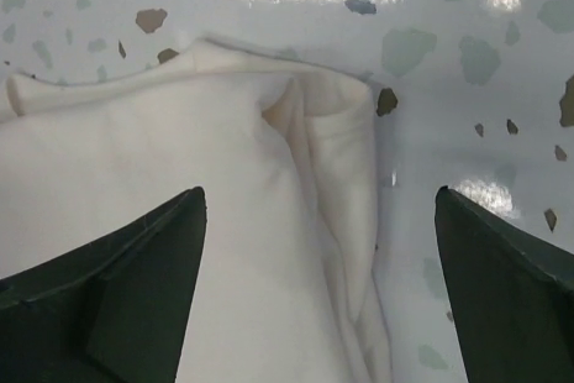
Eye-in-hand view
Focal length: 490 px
State the lateral offset of the white cloth at x=59, y=166 with respect to the gripper tips.
A: 0.144 metres right B: 0.144 metres left
B: 0.144 metres left
Tell me the distance from the viewpoint to the white cloth at x=59, y=166.
A: 0.157 metres B: 0.266 metres C: 0.092 metres D: 0.453 metres
B: 0.266 metres
